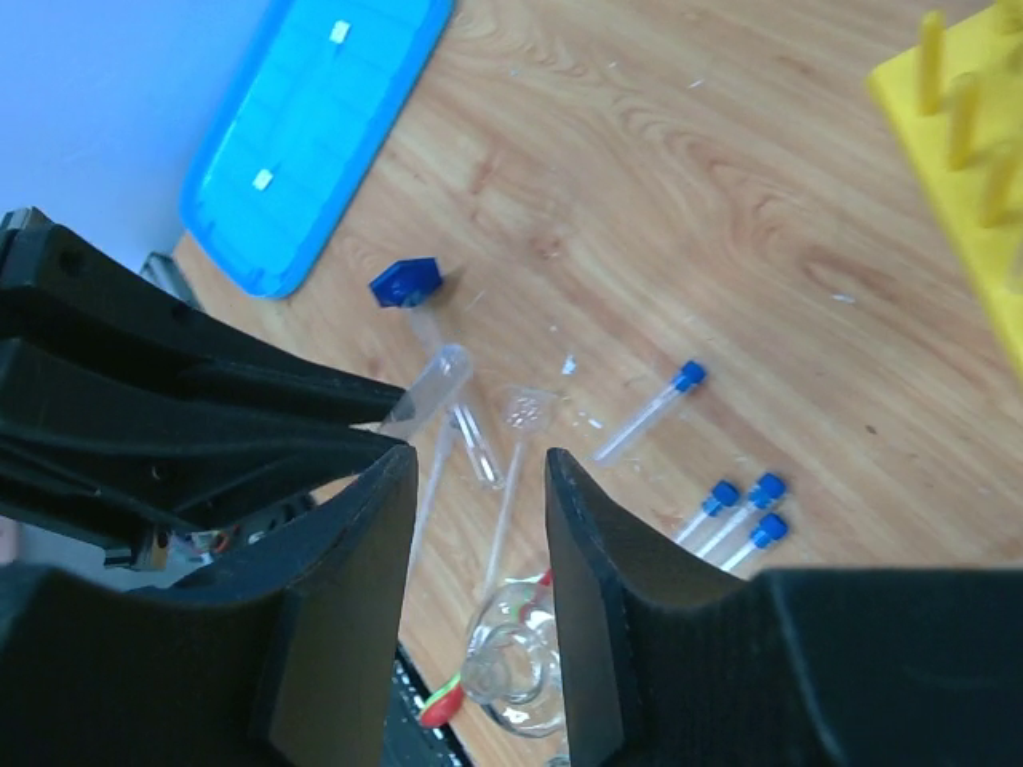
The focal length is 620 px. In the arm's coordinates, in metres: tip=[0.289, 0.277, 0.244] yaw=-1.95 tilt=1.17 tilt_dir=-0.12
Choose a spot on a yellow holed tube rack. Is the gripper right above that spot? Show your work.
Yellow holed tube rack: pixel (964, 144)
Spot straight below the gripper: (707, 495)
Gap right in the picture ≈ 0.131 m
Gap up in the picture ≈ 0.148 m
Picture right, in the arm's axes = (cos(yaw), sin(yaw)) = (cos(-1.95), sin(-1.95)) = (-0.370, -0.929)
Picture up, in the arm's axes = (-sin(yaw), cos(yaw)) = (0.929, -0.370)
Move = gap right × picture right + gap up × picture up = 0.131 × (-0.370, -0.929) + 0.148 × (0.929, -0.370) = (0.089, -0.176) m
New position = tip + move = (0.289, 0.277) + (0.089, -0.176) = (0.378, 0.101) m
Distance to move = √(0.089² + (-0.176)²) = 0.197 m
Lined up (within 0.02 m)? 0.197 ≥ 0.02, so no
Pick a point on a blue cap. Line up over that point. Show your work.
Blue cap: pixel (409, 280)
Spot straight below the gripper: (707, 495)
Gap right in the picture ≈ -0.190 m
Gap up in the picture ≈ 0.153 m
Picture right, in the arm's axes = (cos(yaw), sin(yaw)) = (cos(-1.95), sin(-1.95)) = (-0.370, -0.929)
Picture up, in the arm's axes = (-sin(yaw), cos(yaw)) = (0.929, -0.370)
Move = gap right × picture right + gap up × picture up = -0.190 × (-0.370, -0.929) + 0.153 × (0.929, -0.370) = (0.212, 0.120) m
New position = tip + move = (0.289, 0.277) + (0.212, 0.120) = (0.501, 0.397) m
Distance to move = √(0.212² + 0.120²) = 0.244 m
Lined up to begin with (within 0.02 m)? 0.244 ≥ 0.02, so no
